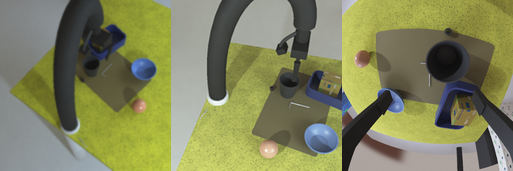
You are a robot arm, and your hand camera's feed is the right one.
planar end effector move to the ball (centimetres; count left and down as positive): [+24, -4]
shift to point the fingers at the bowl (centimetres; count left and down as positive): [+17, +17]
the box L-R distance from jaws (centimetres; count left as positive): -8
